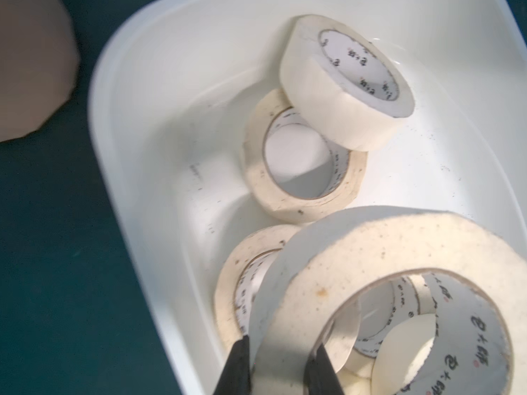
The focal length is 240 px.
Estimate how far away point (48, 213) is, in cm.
20.2
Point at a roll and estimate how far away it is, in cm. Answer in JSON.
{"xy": [344, 85], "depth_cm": 16.3}
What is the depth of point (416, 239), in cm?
7.7
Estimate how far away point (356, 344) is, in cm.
22.0
